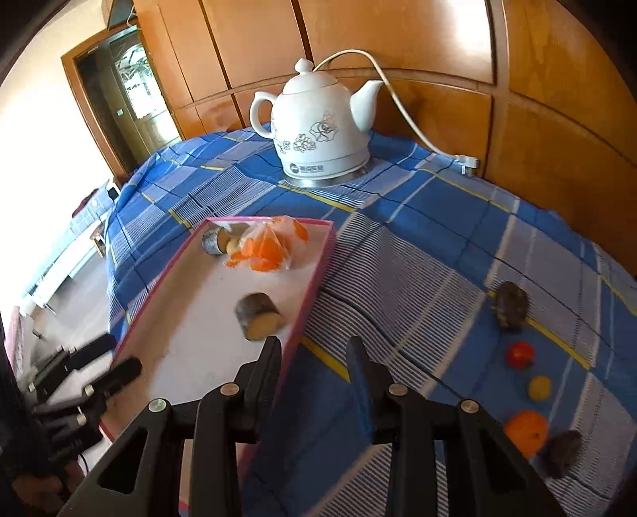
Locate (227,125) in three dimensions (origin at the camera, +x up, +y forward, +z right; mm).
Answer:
(592, 780, -334)

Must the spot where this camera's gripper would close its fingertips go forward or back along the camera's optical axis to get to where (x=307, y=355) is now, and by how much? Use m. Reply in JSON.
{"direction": "forward", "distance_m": 0.061}

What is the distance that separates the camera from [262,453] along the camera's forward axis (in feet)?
0.489

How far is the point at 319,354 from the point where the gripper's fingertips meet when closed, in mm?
61

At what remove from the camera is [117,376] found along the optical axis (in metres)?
0.119

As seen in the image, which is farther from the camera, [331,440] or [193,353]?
[193,353]

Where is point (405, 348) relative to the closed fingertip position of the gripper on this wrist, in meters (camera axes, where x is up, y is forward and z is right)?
(-0.023, 0.058, 0.075)

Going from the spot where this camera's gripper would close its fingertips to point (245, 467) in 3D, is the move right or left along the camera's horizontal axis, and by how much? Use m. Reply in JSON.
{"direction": "left", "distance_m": 0.051}

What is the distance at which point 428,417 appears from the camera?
6.2 centimetres

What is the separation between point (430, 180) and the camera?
0.313m

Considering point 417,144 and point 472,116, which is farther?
point 417,144

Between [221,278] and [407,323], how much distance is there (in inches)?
8.10

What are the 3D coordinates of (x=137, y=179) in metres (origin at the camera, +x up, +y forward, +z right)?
(0.335, 0.630, -0.603)

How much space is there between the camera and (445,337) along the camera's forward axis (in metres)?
0.185

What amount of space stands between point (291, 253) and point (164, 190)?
0.536 m

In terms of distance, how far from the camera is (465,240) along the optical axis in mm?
239

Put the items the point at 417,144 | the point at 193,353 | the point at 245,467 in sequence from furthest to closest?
the point at 417,144, the point at 193,353, the point at 245,467

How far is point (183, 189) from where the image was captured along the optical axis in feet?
1.631

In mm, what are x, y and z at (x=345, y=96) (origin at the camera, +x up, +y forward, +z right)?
(253, 270, 45)

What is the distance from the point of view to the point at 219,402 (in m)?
0.068

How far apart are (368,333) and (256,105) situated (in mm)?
396

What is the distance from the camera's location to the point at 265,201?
1.180 feet

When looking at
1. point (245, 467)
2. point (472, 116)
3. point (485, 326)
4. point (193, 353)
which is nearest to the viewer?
point (245, 467)

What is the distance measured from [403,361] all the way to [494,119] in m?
0.381

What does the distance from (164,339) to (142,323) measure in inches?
1.44

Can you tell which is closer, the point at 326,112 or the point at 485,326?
the point at 485,326

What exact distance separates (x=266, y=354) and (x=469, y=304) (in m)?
0.196
